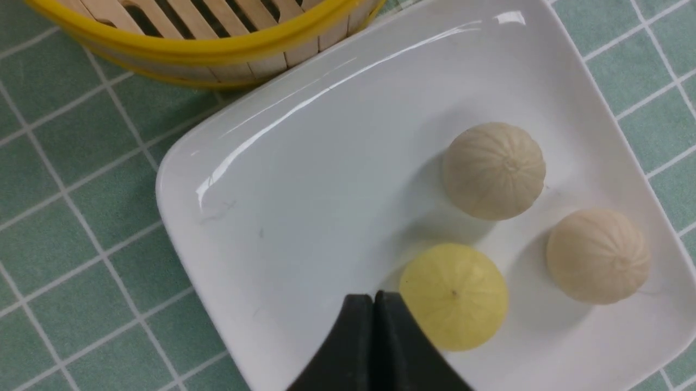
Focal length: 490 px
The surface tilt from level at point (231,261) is 29 deg.
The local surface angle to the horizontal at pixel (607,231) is 38 deg.
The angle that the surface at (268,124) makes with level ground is 23 deg.
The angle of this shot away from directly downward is 6 deg.
